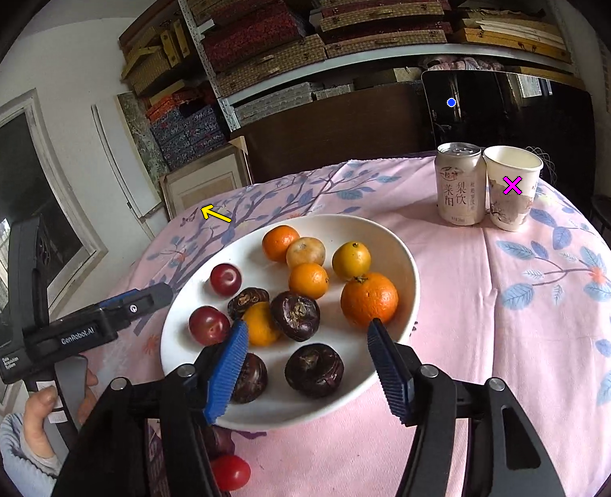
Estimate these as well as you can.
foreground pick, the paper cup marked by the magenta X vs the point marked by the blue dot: the paper cup marked by the magenta X
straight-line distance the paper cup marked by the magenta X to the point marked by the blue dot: 810 millimeters
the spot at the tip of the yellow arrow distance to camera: 591 millimeters
